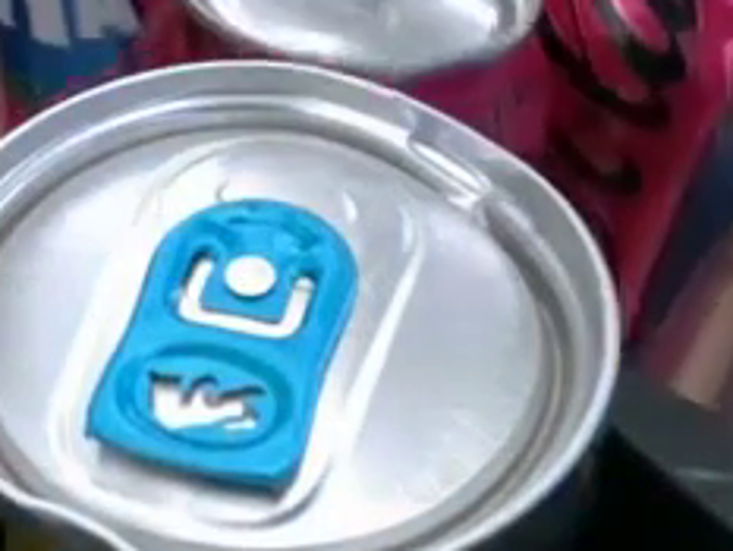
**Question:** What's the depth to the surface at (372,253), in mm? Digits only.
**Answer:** 82

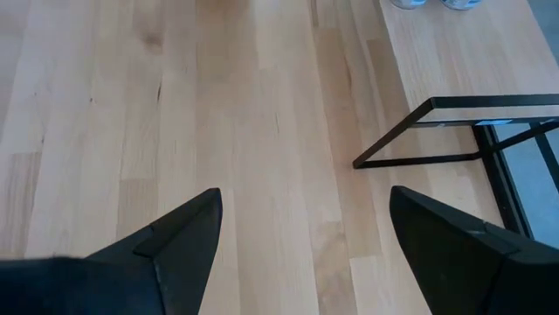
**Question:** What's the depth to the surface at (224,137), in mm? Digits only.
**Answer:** 392

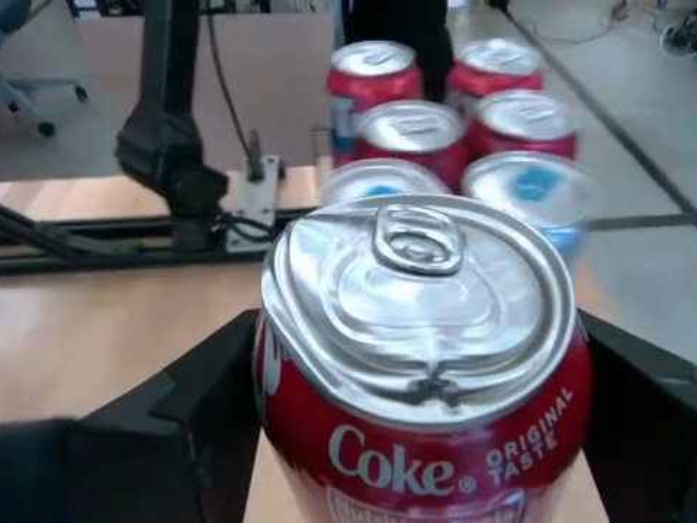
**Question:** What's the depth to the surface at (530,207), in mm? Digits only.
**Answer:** 186

